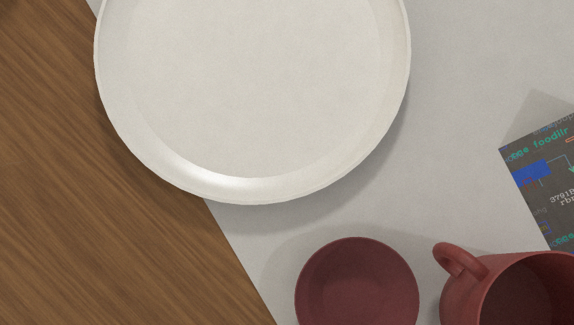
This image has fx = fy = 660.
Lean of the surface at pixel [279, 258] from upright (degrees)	90 deg
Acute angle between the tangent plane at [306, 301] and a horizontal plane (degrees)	49 deg
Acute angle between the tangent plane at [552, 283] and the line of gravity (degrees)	2 deg
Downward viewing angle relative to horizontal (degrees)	82 deg
